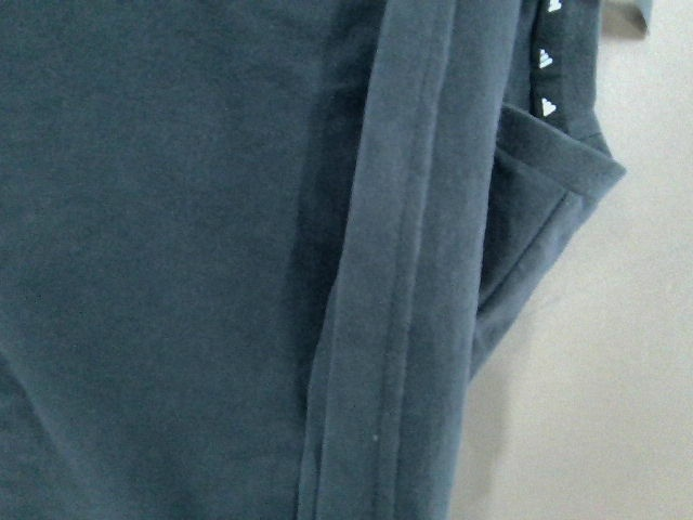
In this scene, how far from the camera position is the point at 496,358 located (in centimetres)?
17.3

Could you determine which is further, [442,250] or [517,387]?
[517,387]

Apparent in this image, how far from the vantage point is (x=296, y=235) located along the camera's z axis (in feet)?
0.52

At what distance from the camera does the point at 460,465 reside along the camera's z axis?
0.554 feet

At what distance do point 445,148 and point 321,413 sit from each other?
0.295 ft

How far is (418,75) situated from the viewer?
0.509 feet

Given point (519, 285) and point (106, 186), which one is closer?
point (106, 186)

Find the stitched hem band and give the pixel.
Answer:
(390, 272)

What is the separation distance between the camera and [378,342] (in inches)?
5.97

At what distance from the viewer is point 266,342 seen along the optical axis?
6.05 inches

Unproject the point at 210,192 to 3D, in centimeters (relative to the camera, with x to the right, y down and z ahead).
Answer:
(-4.2, -2.0, 15.3)

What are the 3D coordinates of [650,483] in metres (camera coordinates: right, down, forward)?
(0.111, 0.083, 0.184)

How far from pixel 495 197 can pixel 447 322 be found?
0.05 meters

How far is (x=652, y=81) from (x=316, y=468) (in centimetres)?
19.0

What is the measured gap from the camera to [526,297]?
0.17 m

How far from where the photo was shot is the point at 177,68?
0.15 metres

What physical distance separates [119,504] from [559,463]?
144 millimetres
